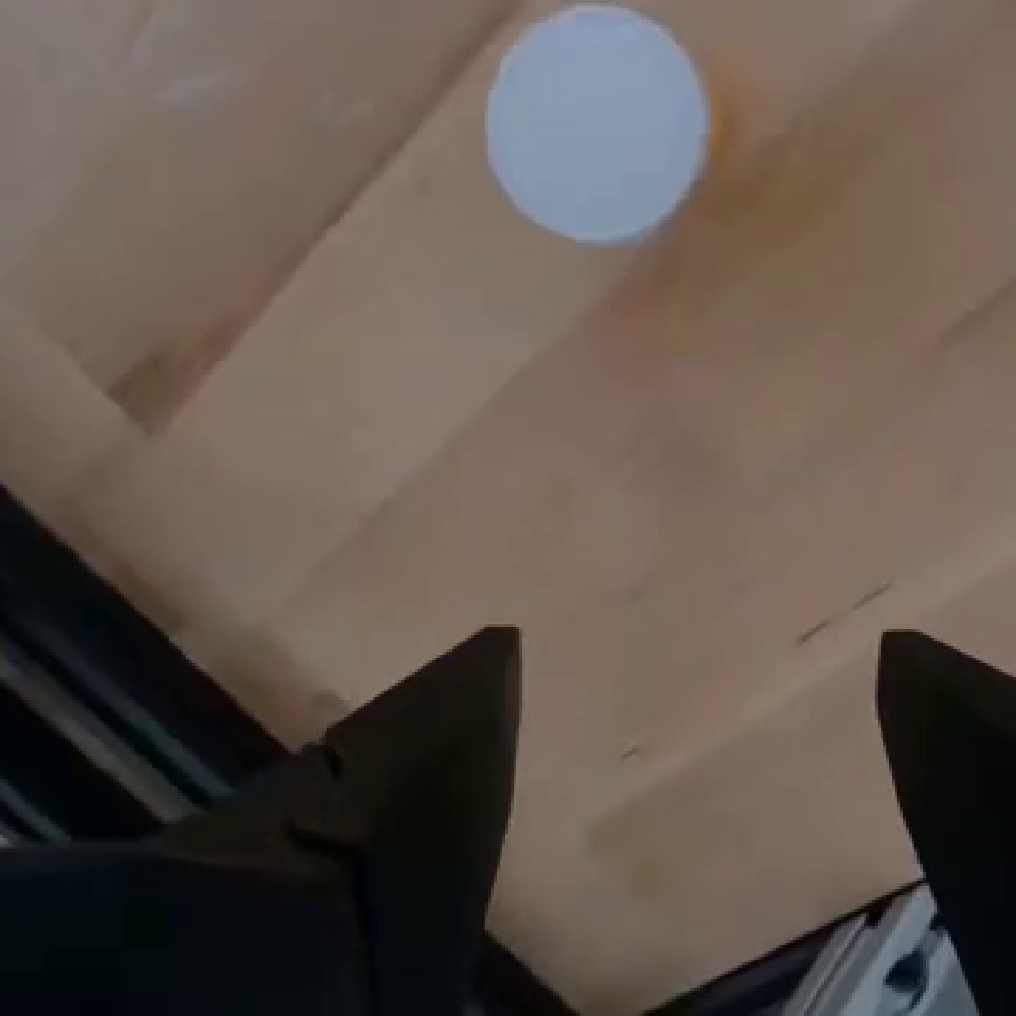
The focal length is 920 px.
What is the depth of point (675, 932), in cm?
26.0
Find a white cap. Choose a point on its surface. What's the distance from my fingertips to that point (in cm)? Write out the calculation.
Where the fingertips would meet: pixel (712, 677), depth ≈ 11.0 cm
White cap: pixel (599, 125), depth ≈ 12.0 cm
Ahead = object depth − fingertip depth = 12.0 − 11.0 = 1.0 cm
Right of the fingertips ≈ -1.4 cm
Down from the fingertips ≈ -7.1 cm
Total distance = √(ahead² + right² + down²) = √(1.0² + (-1.4)² + (-7.1)²) = 7.3 cm
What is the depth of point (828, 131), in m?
0.17
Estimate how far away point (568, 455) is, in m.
0.21
